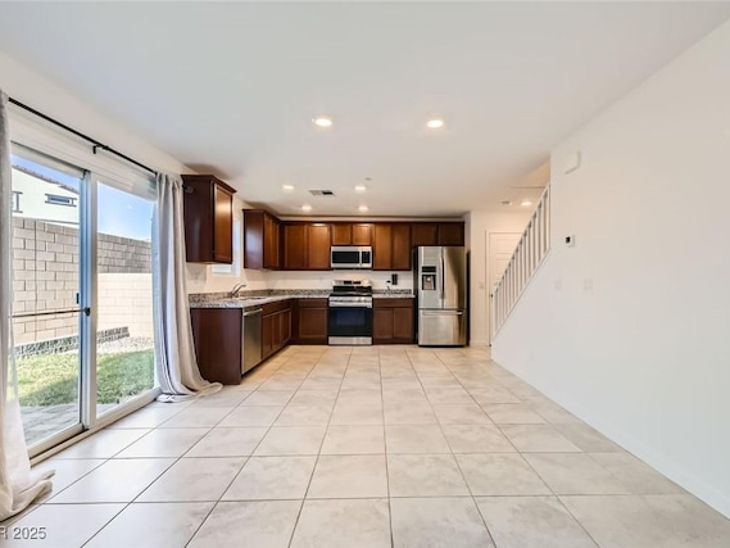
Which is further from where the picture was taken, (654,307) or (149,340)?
(149,340)

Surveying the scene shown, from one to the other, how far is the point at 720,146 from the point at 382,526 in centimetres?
253

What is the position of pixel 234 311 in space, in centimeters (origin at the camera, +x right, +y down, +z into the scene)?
(-148, 42, 425)

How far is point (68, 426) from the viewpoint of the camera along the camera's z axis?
277 centimetres

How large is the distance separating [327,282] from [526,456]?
5372 millimetres

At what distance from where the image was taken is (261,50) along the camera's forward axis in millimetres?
2033

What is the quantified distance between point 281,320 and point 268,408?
2768 mm

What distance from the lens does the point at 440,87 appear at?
92.7 inches

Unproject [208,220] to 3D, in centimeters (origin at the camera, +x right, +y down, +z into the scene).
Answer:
(-172, -60, 413)

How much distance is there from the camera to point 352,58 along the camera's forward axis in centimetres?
207

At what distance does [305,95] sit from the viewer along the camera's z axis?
2.50 metres

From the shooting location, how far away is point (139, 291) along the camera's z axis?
3.61 m

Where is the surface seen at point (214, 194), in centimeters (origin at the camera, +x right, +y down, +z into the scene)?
(-167, -89, 419)

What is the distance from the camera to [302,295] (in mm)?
6995

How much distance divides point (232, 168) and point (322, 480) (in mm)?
3392

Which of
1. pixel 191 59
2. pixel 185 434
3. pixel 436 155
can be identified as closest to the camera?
pixel 191 59

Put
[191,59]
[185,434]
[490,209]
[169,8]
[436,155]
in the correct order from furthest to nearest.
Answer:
[490,209]
[436,155]
[185,434]
[191,59]
[169,8]

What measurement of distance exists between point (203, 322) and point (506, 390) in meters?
3.41

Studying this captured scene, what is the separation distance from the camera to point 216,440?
2742 mm

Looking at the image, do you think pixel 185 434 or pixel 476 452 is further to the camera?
pixel 185 434

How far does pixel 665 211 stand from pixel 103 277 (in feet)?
13.3

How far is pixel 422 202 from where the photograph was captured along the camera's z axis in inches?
226

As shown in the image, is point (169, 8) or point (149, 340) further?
point (149, 340)
